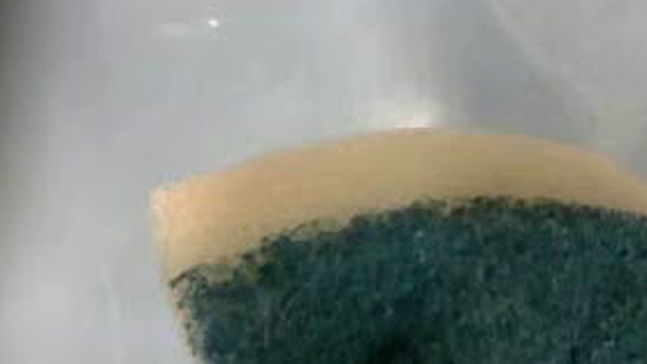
Is the distance from the camera to the spot at pixel 253,75 greater than the distance to the spot at pixel 420,351? Yes
Tell me the distance from the viewpoint to the spot at pixel 82,251. (Unit: centimeters) 14.8 centimetres
Tell me how far it is between the spot at pixel 8,42 and the spot at pixel 481,117. (Unit: centimeters) 8.6 centimetres
Along the optical axis, what's the offset from the spot at pixel 546,239 to the spot at pixel 481,117, in centimeters? 7.6 centimetres
